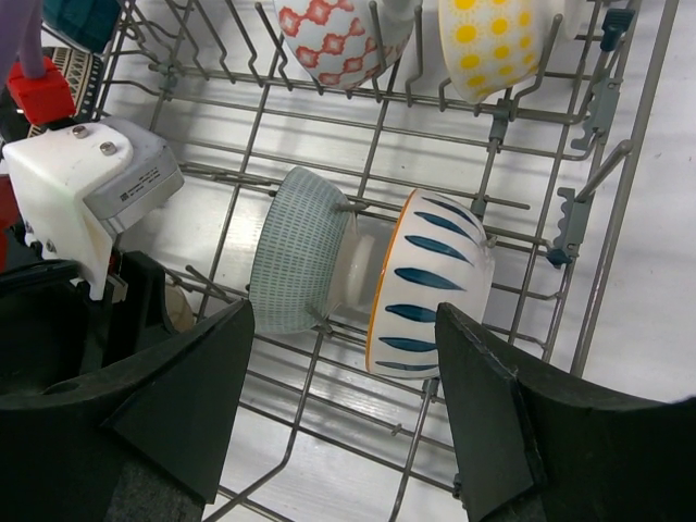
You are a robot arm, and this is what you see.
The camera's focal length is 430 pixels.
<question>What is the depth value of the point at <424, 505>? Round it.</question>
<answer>around 13 inches</answer>
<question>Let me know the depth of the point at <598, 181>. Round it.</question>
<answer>around 8 inches</answer>
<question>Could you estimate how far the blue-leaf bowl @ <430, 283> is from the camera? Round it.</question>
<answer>around 8 inches</answer>
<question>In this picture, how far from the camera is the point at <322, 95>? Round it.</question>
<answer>around 15 inches</answer>
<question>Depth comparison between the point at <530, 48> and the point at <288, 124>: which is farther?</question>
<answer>the point at <288, 124></answer>
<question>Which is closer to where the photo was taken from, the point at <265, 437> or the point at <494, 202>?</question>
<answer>the point at <494, 202></answer>
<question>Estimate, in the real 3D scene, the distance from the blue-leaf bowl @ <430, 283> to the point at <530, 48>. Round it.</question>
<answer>around 6 inches</answer>
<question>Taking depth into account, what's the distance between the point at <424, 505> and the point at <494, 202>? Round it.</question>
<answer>around 9 inches</answer>
